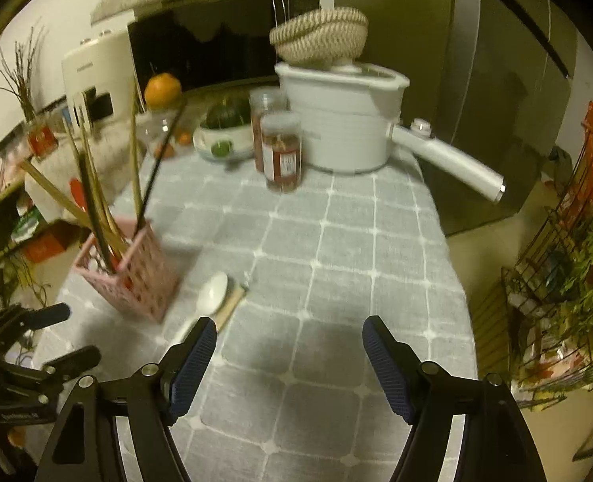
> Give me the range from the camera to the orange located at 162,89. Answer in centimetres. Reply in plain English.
Roughly 35.4 cm from the viewpoint.
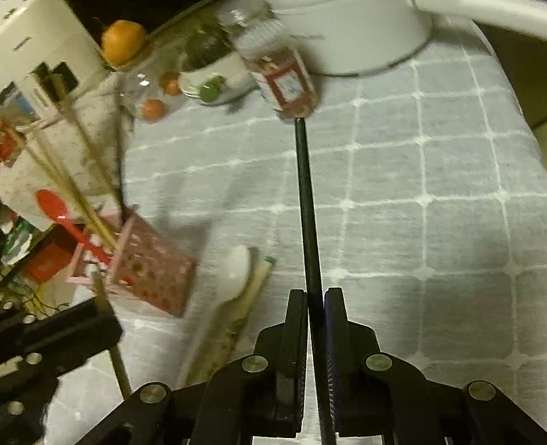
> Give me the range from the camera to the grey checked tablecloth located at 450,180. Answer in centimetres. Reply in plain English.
Roughly 26.0 cm from the viewpoint.
